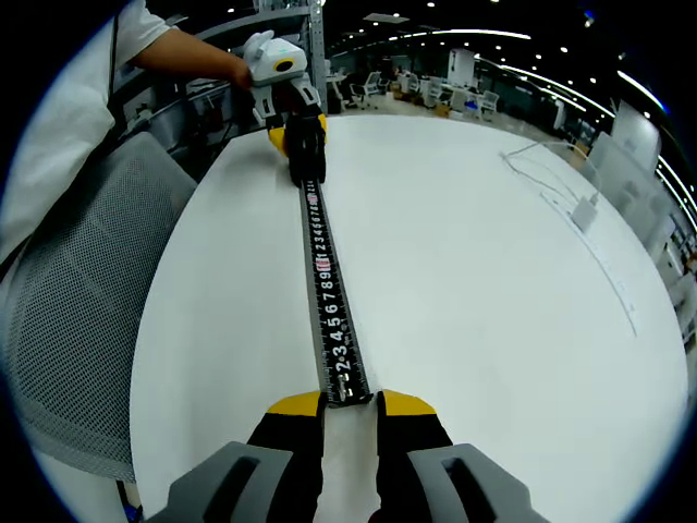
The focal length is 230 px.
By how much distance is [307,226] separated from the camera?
20.5cm

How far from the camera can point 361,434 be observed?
0.363 feet

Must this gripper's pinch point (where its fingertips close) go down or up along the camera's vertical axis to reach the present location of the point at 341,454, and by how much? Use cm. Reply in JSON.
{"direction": "down", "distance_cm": 3.9}

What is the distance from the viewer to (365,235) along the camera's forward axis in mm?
208

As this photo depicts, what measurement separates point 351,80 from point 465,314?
3898 millimetres

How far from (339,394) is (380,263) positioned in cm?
11.1

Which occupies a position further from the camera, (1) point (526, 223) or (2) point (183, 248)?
(1) point (526, 223)

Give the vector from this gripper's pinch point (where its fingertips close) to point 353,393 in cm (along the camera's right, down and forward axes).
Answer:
(-0.3, 0.0, -1.3)

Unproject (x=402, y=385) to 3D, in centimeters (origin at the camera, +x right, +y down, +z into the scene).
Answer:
(3.2, 6.6, 12.9)

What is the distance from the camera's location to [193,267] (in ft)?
0.617

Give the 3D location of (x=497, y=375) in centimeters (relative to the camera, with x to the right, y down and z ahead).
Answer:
(10.2, 6.8, 12.7)

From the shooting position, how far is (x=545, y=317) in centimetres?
15.1

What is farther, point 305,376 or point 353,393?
point 305,376

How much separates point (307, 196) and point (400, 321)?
0.161 m

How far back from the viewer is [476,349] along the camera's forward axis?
0.141 meters

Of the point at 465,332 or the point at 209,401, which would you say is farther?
the point at 465,332

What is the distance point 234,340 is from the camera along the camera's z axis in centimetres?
14.6

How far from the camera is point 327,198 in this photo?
0.246 metres

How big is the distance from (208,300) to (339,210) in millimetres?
153

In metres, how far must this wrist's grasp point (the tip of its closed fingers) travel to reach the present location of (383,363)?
0.022

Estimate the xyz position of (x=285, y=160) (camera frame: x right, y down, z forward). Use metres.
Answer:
(-0.102, -0.184, 0.321)

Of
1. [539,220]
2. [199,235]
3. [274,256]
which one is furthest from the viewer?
[539,220]

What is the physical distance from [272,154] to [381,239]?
280 mm

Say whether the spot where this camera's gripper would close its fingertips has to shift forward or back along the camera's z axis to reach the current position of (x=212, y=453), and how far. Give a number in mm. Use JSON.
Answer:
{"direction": "back", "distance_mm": 31}

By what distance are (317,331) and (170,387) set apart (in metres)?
0.125

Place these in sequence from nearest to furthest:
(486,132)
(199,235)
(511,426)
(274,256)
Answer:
(511,426) → (274,256) → (199,235) → (486,132)

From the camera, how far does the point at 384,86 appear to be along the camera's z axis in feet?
10.539
